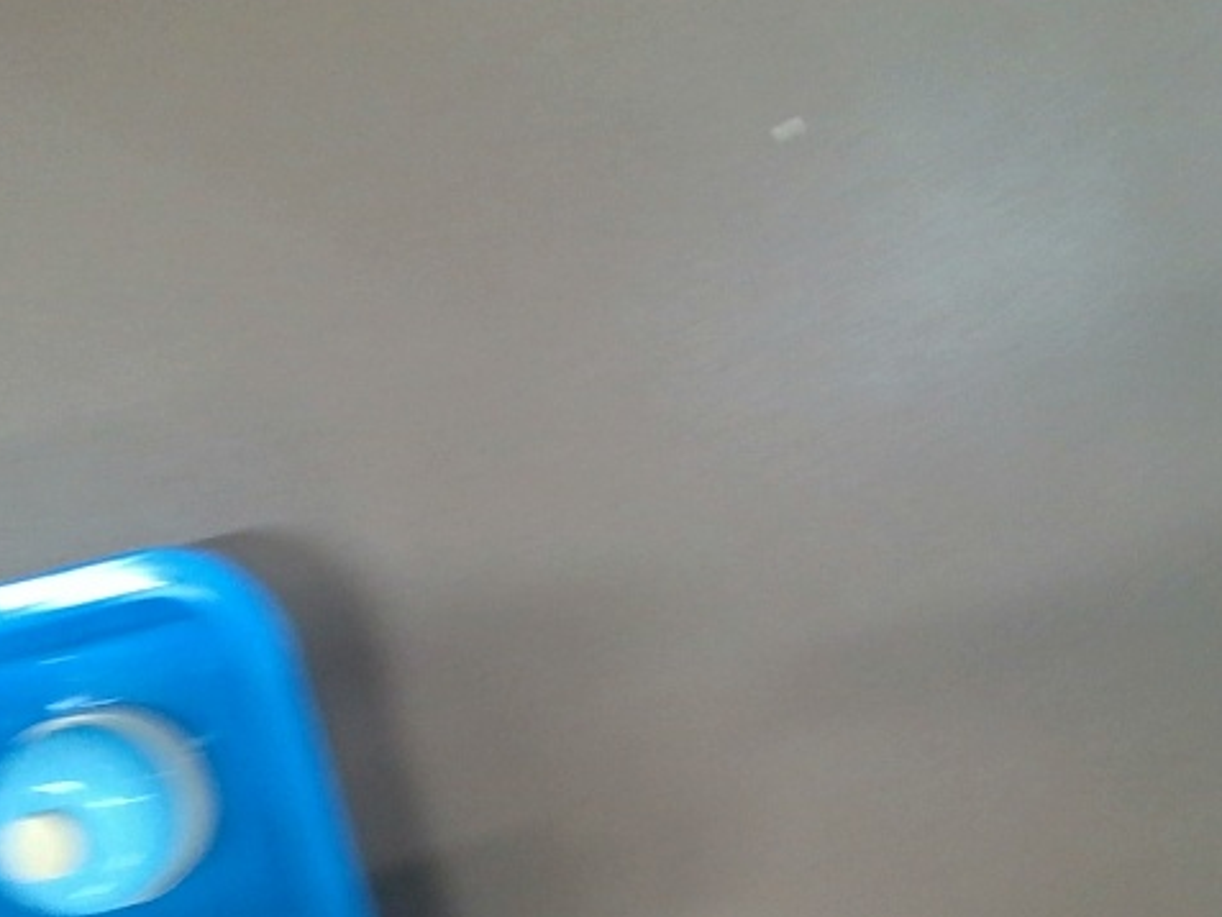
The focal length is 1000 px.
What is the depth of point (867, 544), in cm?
30.4
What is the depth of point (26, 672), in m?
0.315
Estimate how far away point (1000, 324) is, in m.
0.294
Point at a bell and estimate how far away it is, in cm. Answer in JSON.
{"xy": [90, 813], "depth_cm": 28.5}
